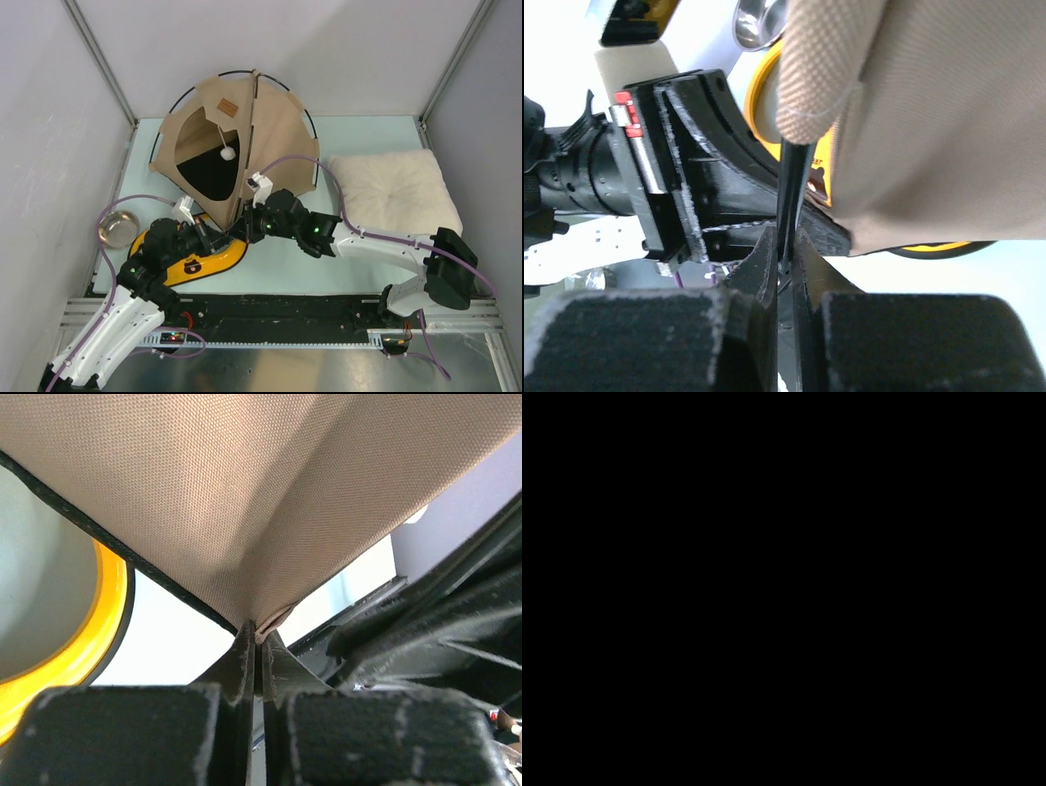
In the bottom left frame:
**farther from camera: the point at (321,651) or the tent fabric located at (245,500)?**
the point at (321,651)

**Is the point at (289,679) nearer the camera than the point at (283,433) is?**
yep

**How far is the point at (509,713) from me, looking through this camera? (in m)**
0.135 m

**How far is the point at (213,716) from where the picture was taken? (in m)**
0.036 m

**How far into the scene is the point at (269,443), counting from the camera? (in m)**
0.125 m

